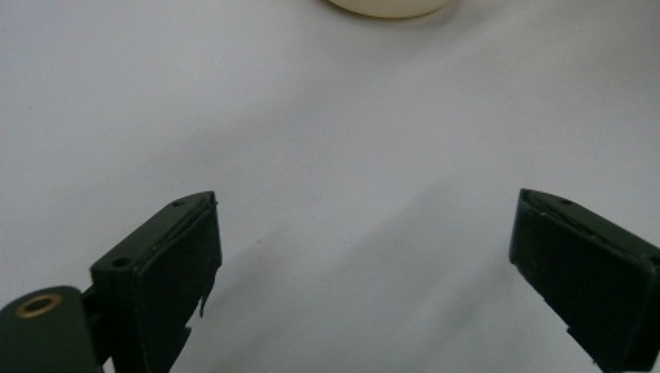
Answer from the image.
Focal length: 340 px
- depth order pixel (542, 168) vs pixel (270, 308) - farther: pixel (542, 168)
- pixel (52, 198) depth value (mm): 128
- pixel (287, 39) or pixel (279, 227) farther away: pixel (287, 39)
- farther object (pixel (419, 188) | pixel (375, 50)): pixel (375, 50)
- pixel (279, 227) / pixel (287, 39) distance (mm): 103
